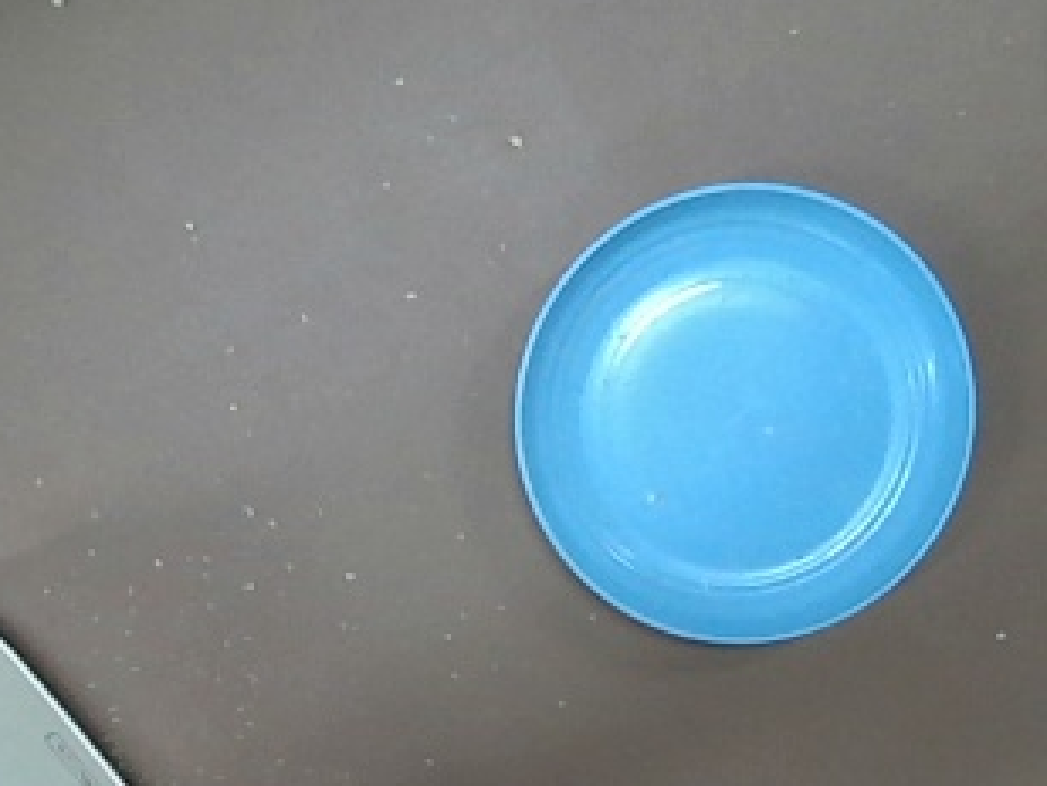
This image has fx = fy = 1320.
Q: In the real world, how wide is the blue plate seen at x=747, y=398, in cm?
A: 19.7
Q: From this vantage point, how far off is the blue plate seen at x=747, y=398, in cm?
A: 57.8
